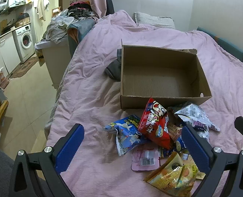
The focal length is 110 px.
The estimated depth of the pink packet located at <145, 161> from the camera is 21.6 cm.
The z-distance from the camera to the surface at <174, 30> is 99.6 cm.
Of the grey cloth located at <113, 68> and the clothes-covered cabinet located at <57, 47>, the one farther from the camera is the clothes-covered cabinet.
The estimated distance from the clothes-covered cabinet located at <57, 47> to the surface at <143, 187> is 92.7 cm.
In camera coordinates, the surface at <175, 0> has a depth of 113.6 cm.
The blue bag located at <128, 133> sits 22.9 cm from the camera.
